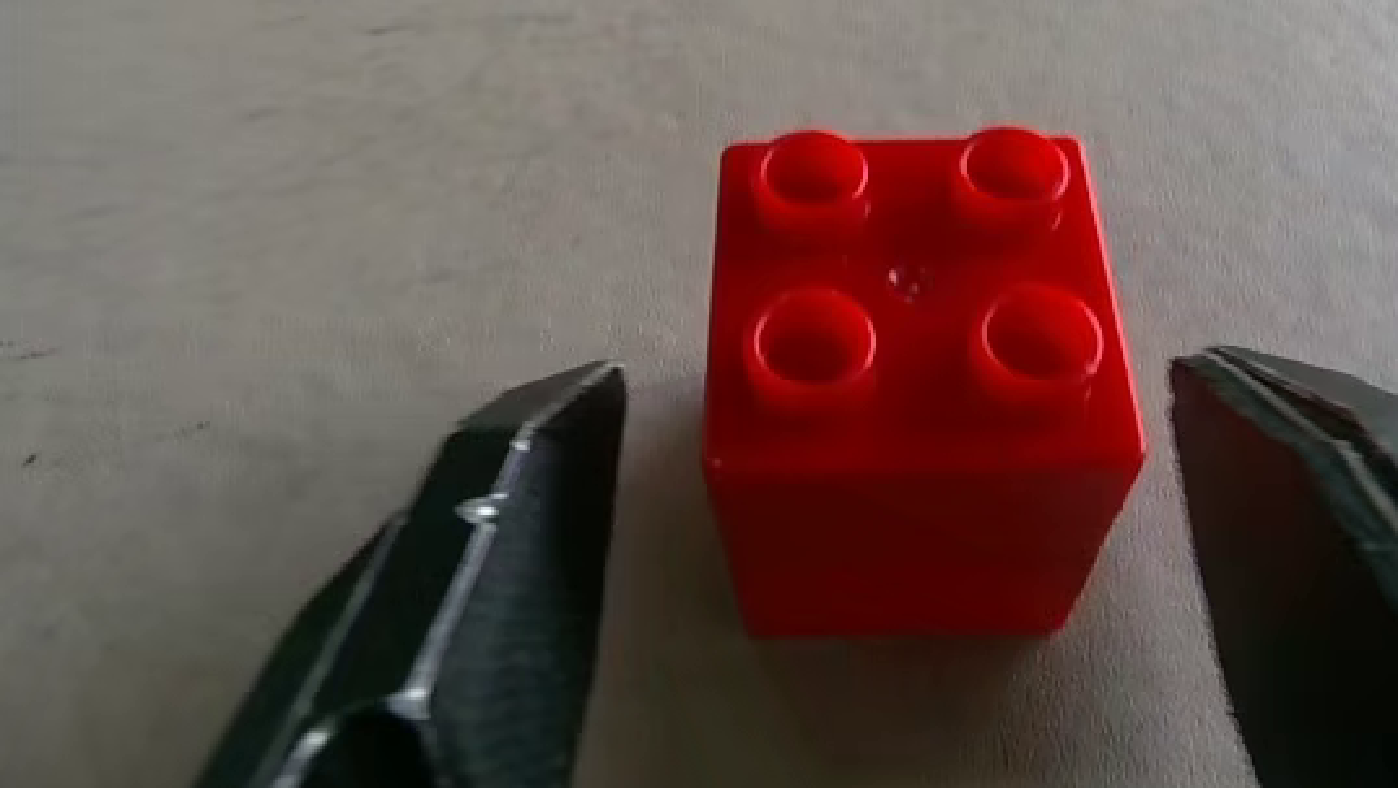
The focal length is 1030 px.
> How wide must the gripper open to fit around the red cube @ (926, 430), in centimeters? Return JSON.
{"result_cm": 3.4}
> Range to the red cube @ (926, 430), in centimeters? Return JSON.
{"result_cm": 8.0}
